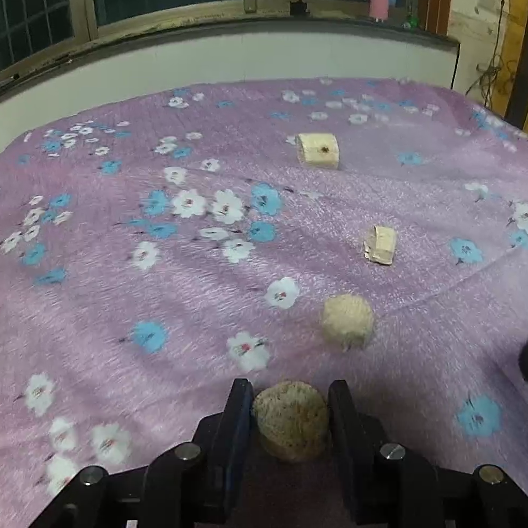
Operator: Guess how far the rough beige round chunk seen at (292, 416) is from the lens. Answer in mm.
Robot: About 104 millimetres.
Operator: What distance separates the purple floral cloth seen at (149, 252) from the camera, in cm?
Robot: About 17.9 centimetres.
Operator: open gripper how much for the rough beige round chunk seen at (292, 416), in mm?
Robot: About 24 millimetres.
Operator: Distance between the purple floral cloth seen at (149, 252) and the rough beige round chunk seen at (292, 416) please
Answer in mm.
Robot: About 130 millimetres.
